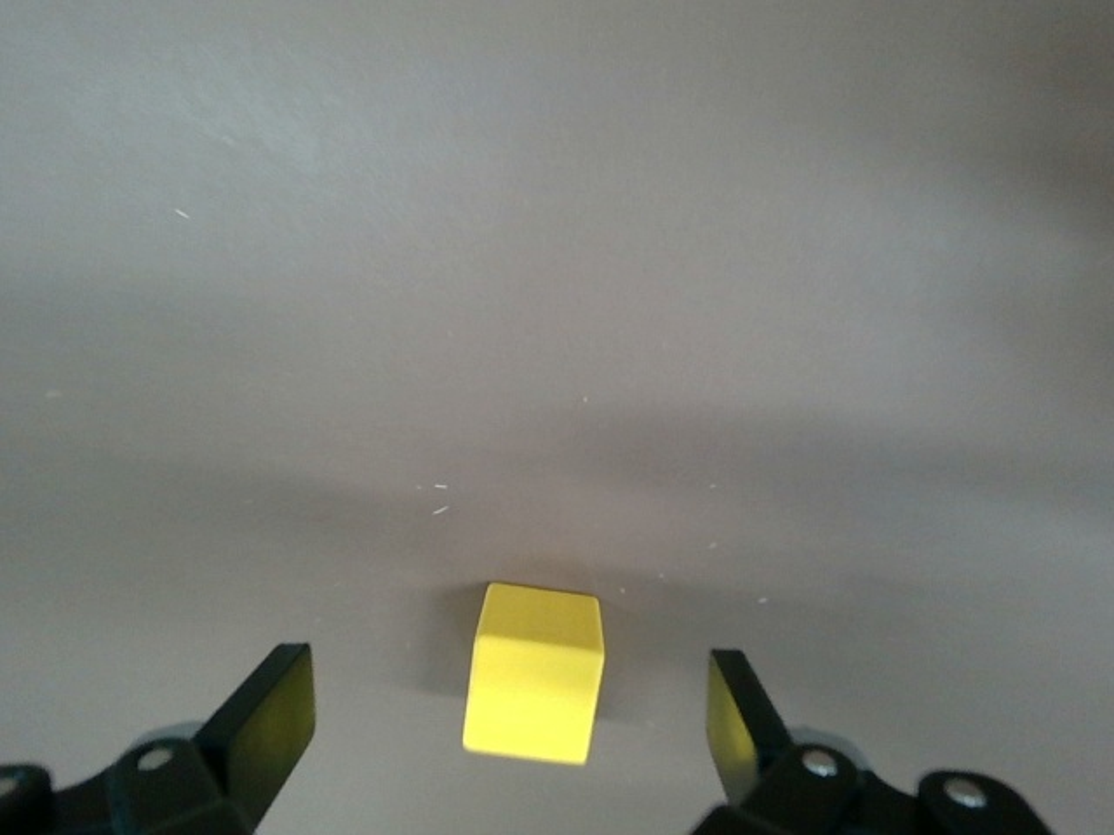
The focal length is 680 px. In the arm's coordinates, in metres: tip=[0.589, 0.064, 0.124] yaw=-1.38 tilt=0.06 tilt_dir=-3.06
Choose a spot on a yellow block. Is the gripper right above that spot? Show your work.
Yellow block: at (540, 635)
Going straight down, the gripper lands at: (534, 510)
Offset right in the picture ≈ 0.002 m
Offset up in the picture ≈ -0.038 m
Picture right, in the arm's axes = (cos(yaw), sin(yaw)) = (cos(-1.38), sin(-1.38)) = (0.190, -0.982)
Picture up, in the arm's axes = (-sin(yaw), cos(yaw)) = (0.982, 0.190)
Move = offset right × picture right + offset up × picture up = 0.002 × (0.190, -0.982) + (-0.038) × (0.982, 0.190) = (-0.037, -0.009) m
New position = tip + move = (0.589, 0.064) + (-0.037, -0.009) = (0.552, 0.055) m
Distance to move = √((-0.037)² + (-0.009)²) = 0.038 m
Lined up (within 0.02 m)? 0.038 ≥ 0.02, so no
